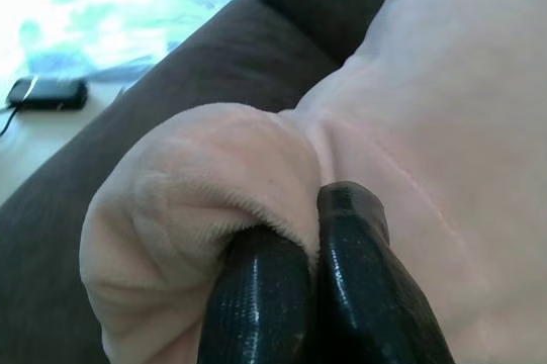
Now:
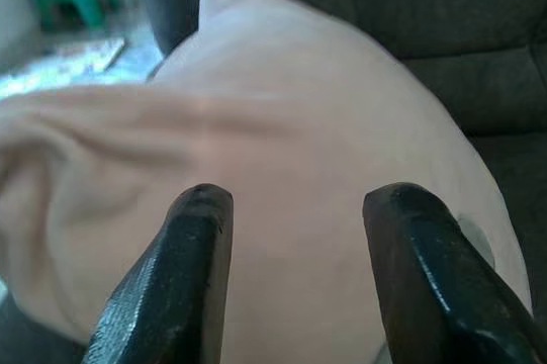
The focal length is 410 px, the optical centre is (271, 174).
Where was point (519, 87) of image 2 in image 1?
out of view
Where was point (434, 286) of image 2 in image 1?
on the gripper
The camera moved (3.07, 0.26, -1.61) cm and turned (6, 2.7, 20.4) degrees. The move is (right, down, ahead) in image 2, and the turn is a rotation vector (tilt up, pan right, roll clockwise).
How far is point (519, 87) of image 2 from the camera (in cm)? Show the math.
Match in image 1: out of view, so can't triangulate
Depth ≈ 56.0 cm
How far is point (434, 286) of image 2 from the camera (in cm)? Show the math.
Match in image 1: it moves with the camera, so can't triangulate
Depth ≈ 6.2 cm
